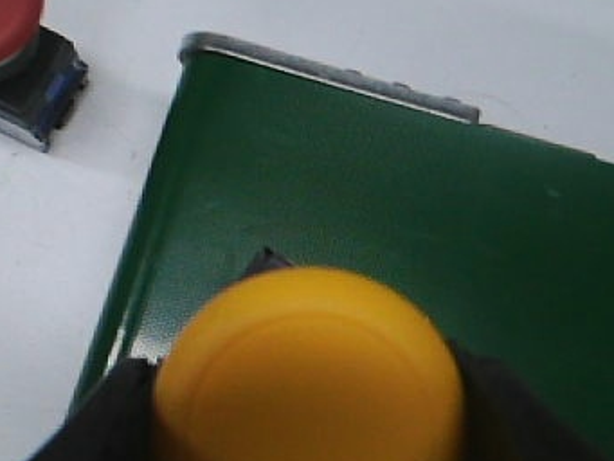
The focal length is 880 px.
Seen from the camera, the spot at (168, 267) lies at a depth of 216 millimeters.
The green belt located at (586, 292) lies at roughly 225 millimeters from the camera.
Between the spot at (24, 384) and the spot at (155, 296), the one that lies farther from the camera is the spot at (24, 384).
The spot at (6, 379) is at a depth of 273 millimeters.
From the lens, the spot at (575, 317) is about 224 millimeters away.
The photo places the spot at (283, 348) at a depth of 111 millimeters.
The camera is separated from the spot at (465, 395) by 117 millimeters.
